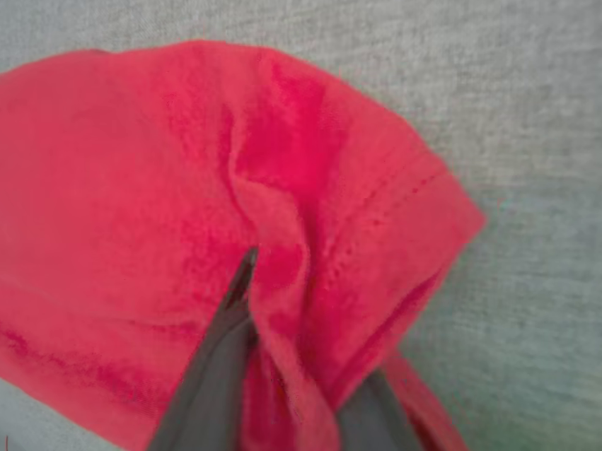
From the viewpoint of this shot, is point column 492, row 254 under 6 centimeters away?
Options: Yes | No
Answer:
No
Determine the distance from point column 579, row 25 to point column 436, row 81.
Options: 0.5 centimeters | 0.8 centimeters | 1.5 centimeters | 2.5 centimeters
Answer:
2.5 centimeters
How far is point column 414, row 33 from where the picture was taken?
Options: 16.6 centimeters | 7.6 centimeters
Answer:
7.6 centimeters
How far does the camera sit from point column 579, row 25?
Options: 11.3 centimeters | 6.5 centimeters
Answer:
6.5 centimeters
